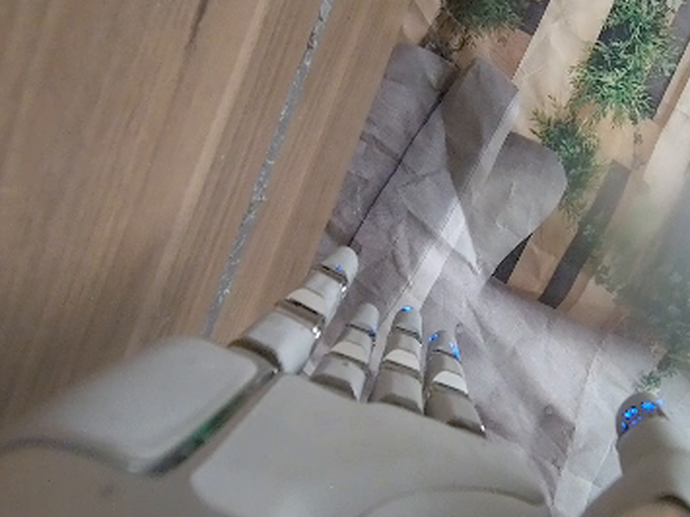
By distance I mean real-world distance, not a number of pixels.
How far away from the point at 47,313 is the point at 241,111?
125 millimetres

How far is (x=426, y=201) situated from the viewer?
1.826 ft

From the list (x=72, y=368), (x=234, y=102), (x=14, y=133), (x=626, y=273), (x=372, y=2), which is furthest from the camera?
(x=626, y=273)

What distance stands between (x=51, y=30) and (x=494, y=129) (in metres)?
0.476

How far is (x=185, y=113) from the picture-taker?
0.202m

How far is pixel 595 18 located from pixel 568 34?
0.137 feet

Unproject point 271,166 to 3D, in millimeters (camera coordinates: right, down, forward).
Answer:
(-45, -55, 312)

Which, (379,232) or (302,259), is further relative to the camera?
(379,232)

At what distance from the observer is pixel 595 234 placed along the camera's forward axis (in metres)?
0.499

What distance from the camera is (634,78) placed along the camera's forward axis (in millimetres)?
506

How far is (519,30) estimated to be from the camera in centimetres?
51.9

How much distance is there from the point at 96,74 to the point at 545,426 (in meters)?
0.549

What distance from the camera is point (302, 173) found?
38.5cm

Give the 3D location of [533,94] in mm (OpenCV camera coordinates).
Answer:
(231, -185, 511)

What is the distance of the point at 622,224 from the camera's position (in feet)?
1.608

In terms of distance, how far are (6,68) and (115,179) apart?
0.170 feet

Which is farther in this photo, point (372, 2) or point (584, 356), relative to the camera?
point (584, 356)

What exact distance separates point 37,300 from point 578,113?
543 millimetres

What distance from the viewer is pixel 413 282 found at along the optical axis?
538 mm

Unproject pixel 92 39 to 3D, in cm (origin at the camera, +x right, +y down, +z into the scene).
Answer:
(-6.9, -5.6, 14.7)

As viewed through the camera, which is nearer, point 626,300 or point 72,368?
point 72,368

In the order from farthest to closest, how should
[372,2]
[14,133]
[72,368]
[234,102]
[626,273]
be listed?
[626,273] → [372,2] → [234,102] → [72,368] → [14,133]

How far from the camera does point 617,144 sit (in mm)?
499
